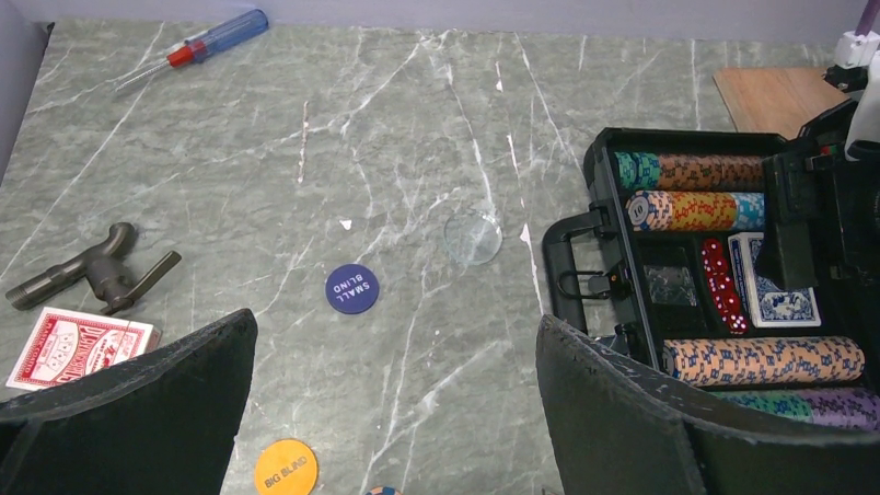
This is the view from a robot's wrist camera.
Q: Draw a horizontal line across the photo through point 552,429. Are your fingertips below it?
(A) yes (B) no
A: B
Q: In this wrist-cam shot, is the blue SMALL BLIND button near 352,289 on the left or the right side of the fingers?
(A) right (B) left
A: B
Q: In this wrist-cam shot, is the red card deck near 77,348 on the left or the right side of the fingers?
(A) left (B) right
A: A
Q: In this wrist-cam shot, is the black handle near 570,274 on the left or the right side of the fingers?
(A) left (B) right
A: B
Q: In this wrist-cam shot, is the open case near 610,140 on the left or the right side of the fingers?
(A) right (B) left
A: A
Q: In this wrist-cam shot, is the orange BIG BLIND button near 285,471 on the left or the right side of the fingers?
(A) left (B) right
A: A
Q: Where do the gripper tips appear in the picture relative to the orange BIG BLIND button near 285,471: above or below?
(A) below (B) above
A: B
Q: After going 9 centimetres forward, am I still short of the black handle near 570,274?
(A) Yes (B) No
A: A
